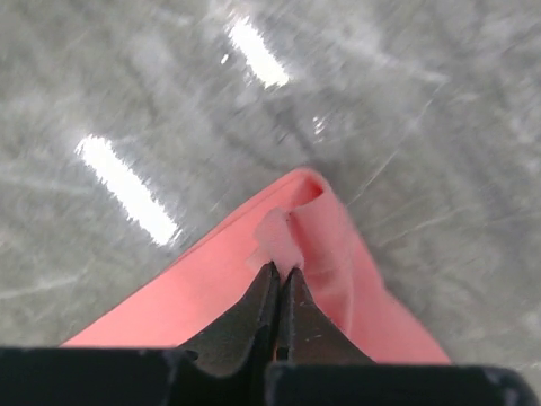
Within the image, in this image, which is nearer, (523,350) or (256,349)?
(256,349)

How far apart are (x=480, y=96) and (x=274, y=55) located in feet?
0.287

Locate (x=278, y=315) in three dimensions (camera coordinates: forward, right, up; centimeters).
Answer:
(10.9, 0.2, -2.8)

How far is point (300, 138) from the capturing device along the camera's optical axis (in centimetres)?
18.6

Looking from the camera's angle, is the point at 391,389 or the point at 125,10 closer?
the point at 391,389

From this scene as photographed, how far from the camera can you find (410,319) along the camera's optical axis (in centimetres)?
20.0

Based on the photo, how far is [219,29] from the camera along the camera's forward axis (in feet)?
0.584

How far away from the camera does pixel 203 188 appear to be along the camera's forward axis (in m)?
0.191

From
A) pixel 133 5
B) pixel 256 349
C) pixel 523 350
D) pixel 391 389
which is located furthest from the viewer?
pixel 523 350

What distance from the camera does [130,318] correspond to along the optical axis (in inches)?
8.07

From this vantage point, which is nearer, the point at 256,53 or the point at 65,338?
the point at 256,53

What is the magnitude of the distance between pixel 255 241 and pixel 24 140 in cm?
10.3

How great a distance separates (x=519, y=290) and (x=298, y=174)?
0.387 ft

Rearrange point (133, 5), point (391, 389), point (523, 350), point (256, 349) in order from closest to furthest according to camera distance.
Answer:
point (391, 389) < point (256, 349) < point (133, 5) < point (523, 350)

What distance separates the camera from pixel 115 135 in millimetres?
187

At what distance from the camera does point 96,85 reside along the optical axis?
0.183m

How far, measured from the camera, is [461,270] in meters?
0.196

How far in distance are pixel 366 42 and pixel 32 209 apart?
156 mm

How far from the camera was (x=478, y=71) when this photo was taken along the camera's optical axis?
179mm

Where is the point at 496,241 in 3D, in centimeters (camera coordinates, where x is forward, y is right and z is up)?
(19.3, 10.3, -1.8)

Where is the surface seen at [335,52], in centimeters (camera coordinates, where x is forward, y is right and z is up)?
(17.9, 2.6, 6.0)

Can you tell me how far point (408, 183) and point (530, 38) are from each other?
76 mm

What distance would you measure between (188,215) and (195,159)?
0.024 m
